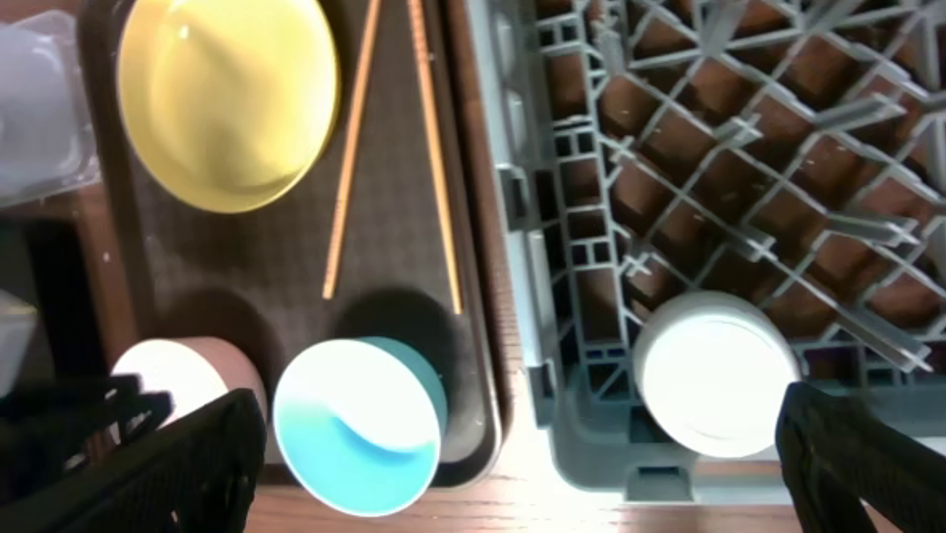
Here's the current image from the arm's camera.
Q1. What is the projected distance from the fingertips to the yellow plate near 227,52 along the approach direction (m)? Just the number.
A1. 0.330

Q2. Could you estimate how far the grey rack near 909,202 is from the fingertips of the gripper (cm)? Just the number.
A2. 29.3

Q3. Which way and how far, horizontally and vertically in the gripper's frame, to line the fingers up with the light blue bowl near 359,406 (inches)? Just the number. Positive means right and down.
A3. (-4.4, 7.7)

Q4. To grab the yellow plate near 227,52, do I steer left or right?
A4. left

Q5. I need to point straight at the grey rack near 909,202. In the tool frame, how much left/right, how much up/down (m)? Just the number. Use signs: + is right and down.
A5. (0.217, 0.027)

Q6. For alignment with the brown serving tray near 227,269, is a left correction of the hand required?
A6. yes

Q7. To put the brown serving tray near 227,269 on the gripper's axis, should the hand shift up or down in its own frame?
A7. down

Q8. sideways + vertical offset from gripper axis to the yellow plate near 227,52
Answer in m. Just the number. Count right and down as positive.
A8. (-0.209, -0.039)

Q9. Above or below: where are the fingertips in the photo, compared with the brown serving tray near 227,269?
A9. below

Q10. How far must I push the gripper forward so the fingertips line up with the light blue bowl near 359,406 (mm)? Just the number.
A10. 222

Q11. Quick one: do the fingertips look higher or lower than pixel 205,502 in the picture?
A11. higher

